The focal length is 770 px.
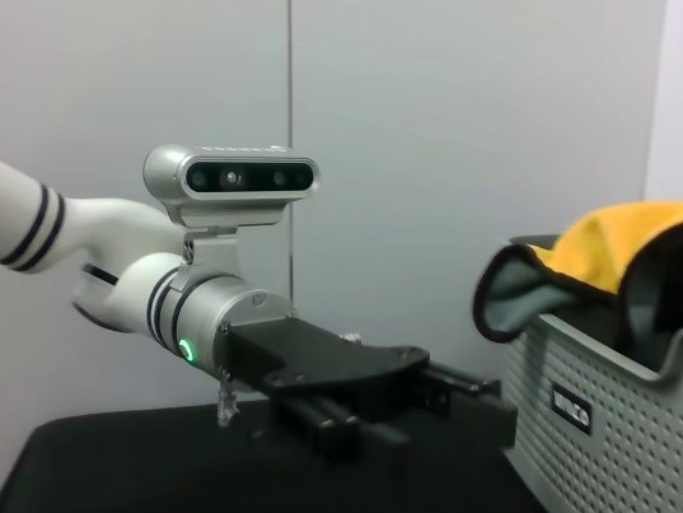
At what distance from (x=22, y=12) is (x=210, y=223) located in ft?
1.288

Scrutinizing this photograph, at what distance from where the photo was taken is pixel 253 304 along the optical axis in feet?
1.275

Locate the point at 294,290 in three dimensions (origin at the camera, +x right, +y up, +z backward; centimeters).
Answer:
(-4.9, -3.6, -79.4)

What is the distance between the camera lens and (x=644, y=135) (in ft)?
2.737

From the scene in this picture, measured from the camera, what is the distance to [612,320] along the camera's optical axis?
518mm

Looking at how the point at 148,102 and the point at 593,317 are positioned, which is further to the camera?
the point at 148,102

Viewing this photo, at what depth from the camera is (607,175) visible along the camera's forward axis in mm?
836

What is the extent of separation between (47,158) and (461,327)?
45.2 centimetres

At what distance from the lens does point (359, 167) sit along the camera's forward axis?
0.776 meters

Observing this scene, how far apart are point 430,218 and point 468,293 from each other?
9.6cm

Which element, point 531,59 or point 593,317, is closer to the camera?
point 593,317

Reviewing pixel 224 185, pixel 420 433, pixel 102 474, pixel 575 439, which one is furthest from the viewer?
pixel 420 433

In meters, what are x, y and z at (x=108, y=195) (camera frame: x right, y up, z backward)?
(-0.220, 0.058, -0.732)

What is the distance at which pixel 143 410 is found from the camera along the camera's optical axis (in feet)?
2.471

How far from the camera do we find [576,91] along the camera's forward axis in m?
0.806

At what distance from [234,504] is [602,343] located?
0.294 meters

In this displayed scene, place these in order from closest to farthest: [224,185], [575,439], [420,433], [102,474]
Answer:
[224,185] < [575,439] < [102,474] < [420,433]

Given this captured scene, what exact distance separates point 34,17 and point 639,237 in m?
0.534

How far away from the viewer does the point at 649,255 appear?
46.7 centimetres

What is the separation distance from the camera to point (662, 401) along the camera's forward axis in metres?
0.426

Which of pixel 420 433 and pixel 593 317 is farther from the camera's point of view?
pixel 420 433

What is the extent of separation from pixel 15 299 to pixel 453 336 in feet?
1.461

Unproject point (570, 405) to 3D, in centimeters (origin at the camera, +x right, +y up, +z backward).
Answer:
(15.6, -10.1, -52.4)
